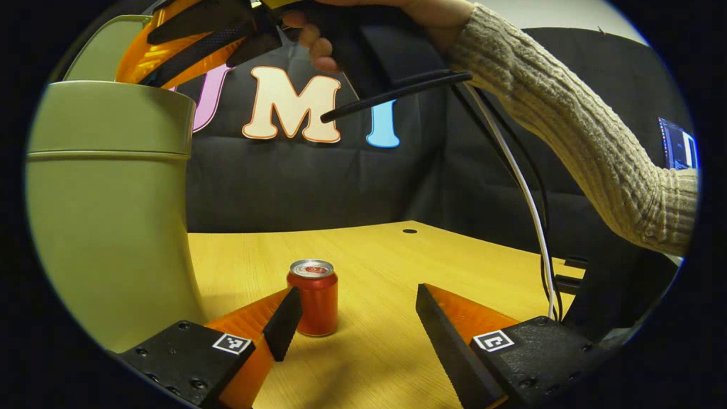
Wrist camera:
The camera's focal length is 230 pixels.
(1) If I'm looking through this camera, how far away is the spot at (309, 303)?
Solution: 20.9cm
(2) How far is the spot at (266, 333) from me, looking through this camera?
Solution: 8.4cm
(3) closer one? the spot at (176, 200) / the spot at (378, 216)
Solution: the spot at (176, 200)
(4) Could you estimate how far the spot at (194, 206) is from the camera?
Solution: 55.1cm
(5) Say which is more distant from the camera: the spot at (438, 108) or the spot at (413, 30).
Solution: the spot at (438, 108)
